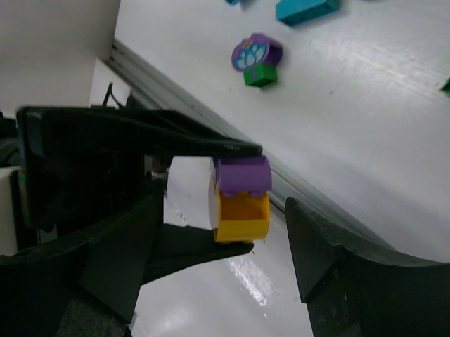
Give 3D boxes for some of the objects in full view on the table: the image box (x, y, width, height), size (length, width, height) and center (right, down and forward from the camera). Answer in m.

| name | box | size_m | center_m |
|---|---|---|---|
| purple flower toy block | [231, 33, 52, 39] | [0.061, 0.040, 0.033] | [0.045, -0.151, 0.363] |
| green toy block | [243, 63, 35, 25] | [0.032, 0.021, 0.032] | [0.049, -0.122, 0.364] |

